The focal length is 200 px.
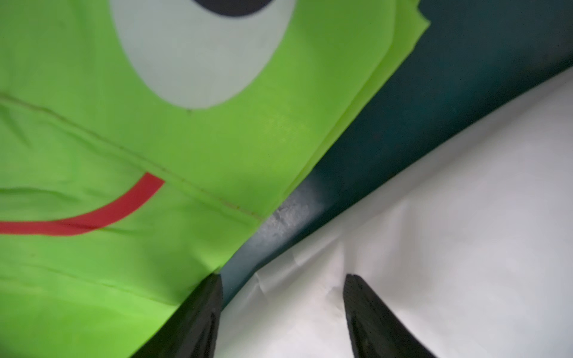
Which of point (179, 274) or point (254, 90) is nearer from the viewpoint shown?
point (254, 90)

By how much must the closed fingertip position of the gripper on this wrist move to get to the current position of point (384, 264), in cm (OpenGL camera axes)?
(4.8, 1.0, -0.2)

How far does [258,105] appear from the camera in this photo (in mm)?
65

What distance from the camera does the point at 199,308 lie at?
0.073 metres

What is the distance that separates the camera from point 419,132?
88 mm

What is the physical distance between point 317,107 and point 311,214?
0.052 metres

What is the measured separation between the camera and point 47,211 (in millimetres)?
70

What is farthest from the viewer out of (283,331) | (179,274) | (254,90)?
(283,331)

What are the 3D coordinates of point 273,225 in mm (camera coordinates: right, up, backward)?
(-5, -24, -102)

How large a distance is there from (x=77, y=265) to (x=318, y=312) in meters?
0.109

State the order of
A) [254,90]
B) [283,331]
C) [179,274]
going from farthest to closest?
[283,331] > [179,274] > [254,90]

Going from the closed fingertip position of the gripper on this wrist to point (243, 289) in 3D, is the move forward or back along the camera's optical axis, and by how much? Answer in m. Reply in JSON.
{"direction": "forward", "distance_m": 0.022}

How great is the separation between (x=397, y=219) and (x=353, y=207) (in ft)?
0.064

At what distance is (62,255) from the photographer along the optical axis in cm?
7.8

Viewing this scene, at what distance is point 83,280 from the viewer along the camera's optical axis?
0.084 meters

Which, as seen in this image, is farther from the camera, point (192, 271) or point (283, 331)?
point (283, 331)

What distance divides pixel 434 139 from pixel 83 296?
0.551 feet

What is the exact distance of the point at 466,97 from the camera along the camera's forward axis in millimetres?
83

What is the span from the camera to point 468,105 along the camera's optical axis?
0.085 metres

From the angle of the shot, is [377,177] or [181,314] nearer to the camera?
[181,314]

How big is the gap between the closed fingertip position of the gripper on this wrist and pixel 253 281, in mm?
28

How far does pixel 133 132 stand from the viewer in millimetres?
64

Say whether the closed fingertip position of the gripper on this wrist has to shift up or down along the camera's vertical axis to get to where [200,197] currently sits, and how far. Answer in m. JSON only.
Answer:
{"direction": "up", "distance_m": 0.042}

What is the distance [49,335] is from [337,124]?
150 mm

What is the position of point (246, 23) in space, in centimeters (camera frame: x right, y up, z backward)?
(-1.1, 4.1, -5.8)

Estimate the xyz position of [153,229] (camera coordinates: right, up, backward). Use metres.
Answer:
(-0.051, -0.020, -0.078)
